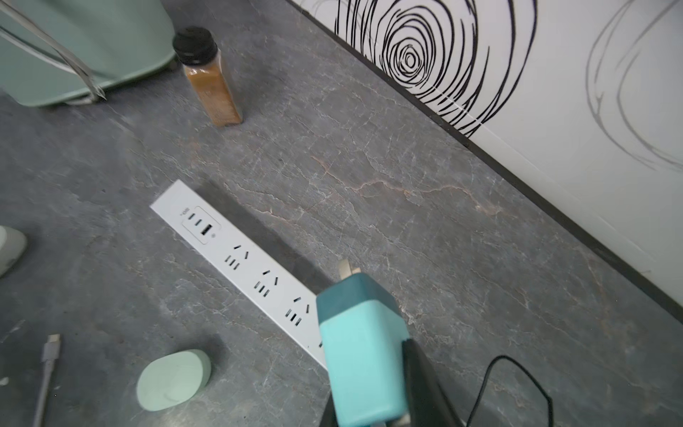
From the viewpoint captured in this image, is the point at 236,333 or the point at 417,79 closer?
the point at 236,333

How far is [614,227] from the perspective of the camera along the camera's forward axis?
0.970 feet

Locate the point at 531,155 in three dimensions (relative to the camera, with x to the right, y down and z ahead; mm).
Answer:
(270, -74, 331)

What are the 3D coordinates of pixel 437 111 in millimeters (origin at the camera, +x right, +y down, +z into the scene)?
(154, -145, 367)

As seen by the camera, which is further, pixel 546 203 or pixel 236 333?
pixel 546 203

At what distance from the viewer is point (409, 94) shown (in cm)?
37.9

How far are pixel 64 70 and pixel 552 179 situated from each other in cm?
57.4

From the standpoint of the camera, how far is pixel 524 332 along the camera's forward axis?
277mm

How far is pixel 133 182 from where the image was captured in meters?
0.23

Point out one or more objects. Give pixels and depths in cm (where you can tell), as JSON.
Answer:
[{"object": "white power strip", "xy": [236, 254], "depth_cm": 21.6}, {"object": "teal charger", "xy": [364, 355]}]

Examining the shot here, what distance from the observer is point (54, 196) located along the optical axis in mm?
207

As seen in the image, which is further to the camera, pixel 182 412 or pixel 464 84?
pixel 464 84

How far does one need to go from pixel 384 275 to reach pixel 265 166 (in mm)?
182

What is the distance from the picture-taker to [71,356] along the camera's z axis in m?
0.19

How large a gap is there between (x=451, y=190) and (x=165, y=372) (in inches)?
13.84

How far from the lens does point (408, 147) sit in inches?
13.26

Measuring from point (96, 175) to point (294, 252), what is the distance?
7.66 inches

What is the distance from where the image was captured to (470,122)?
1.149 ft
